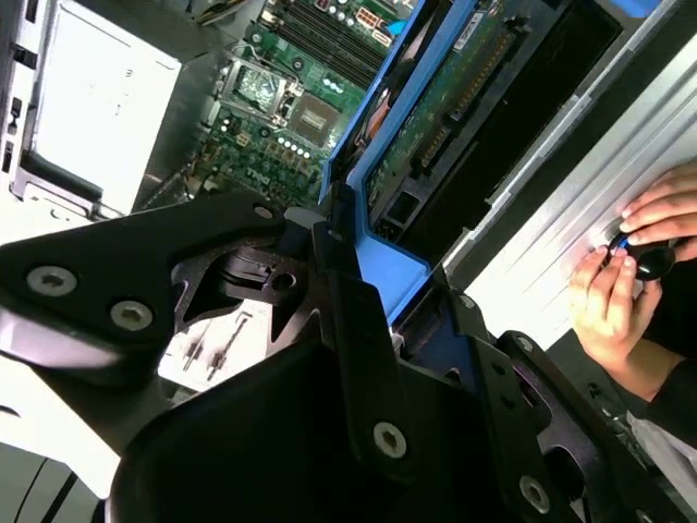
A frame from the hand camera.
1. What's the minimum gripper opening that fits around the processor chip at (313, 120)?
0.042m.
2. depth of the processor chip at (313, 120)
0.428m.
